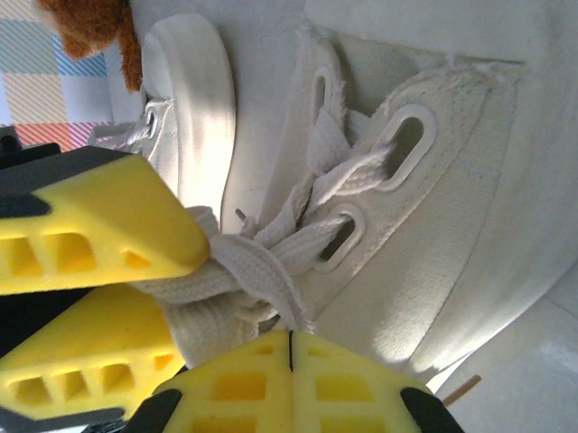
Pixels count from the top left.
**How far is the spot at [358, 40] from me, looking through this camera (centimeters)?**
9.2cm.

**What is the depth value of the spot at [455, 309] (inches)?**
3.5in.

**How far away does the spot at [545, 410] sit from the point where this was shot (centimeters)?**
11.6cm.

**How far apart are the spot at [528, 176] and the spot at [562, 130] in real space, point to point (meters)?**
0.010m.

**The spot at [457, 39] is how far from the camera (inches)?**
2.8in.

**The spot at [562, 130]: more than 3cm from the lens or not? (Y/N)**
Y.

